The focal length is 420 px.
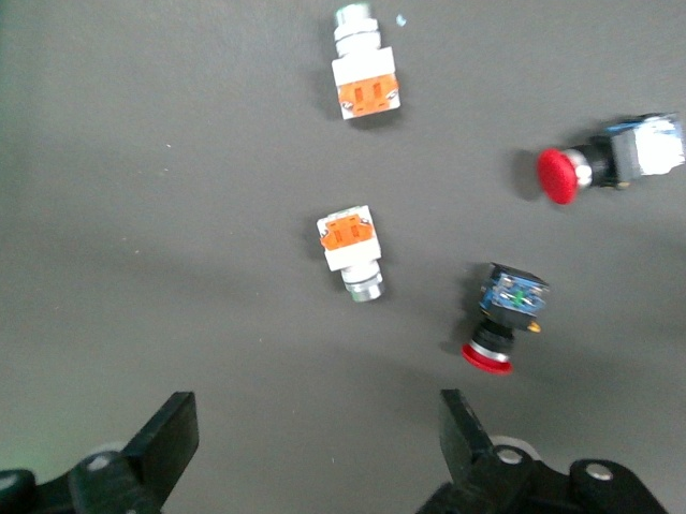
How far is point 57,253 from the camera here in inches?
12.76

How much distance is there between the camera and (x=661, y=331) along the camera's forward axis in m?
0.320

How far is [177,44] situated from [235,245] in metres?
0.141

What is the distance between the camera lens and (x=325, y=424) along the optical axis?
1.183 feet

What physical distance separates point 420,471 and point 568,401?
14.2 centimetres

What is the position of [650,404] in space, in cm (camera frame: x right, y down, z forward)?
(25.5, 12.2, 34.0)

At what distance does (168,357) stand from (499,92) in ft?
1.067

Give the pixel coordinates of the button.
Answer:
(352, 249)

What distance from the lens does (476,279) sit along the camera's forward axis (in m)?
0.315

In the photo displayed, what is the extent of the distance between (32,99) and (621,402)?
1.664 feet

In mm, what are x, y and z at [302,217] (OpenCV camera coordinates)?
(-30, -29, 307)

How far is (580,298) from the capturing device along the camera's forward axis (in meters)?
0.316

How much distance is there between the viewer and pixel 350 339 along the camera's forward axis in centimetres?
33.5

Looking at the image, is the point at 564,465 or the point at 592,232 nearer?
the point at 592,232

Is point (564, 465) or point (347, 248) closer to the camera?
point (347, 248)

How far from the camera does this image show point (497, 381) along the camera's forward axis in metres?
0.340

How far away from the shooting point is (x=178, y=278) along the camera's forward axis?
1.068 feet

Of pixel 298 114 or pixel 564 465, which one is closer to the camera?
pixel 298 114
